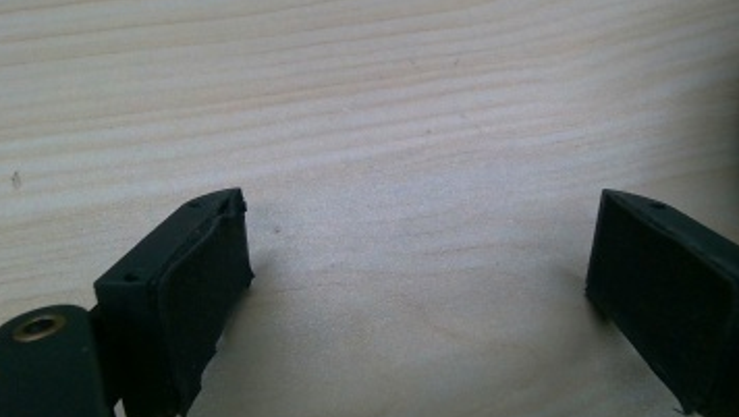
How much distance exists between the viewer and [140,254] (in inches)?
2.79

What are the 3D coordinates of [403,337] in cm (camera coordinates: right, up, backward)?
(0.8, -2.8, -10.0)

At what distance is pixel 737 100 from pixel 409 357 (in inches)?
4.78

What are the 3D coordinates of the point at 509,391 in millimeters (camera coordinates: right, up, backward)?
(29, -38, -95)

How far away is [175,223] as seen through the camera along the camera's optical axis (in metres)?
0.080

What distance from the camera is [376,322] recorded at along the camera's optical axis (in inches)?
4.02

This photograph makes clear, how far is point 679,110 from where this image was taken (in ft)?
0.412

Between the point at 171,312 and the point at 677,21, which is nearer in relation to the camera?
the point at 171,312

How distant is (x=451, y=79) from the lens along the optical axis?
133 millimetres

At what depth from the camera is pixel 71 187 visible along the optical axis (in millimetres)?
119

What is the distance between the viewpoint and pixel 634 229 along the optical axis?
77mm

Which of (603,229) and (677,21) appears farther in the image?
(677,21)

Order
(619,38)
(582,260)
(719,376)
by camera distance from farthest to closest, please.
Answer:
(619,38) → (582,260) → (719,376)

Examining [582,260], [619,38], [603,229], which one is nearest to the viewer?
[603,229]

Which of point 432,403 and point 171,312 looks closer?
point 171,312

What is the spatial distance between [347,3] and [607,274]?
0.117 meters

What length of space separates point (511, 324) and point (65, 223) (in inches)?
4.37

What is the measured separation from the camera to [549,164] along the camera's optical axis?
0.119m

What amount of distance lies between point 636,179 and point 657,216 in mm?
47

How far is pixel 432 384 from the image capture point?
96 millimetres

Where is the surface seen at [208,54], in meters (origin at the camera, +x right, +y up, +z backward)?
(-0.050, 0.048, -0.139)

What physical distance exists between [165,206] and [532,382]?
0.317ft
